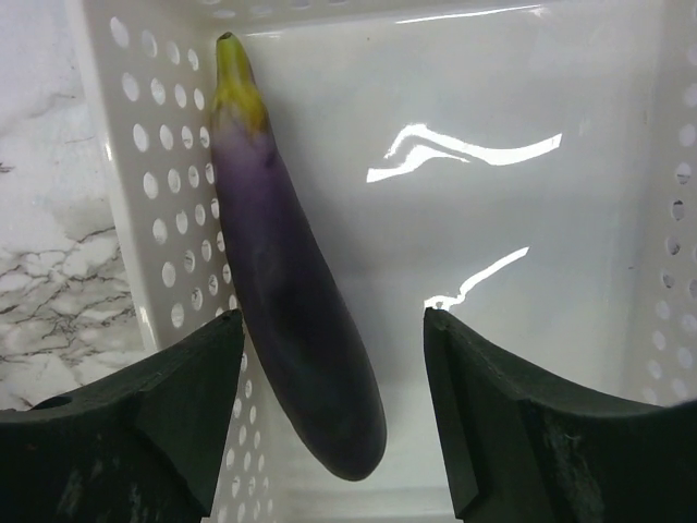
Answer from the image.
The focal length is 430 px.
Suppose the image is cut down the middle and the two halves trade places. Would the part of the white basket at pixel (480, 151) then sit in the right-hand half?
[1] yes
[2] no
2
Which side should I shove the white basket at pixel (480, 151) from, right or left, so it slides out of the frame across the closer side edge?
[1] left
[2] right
1
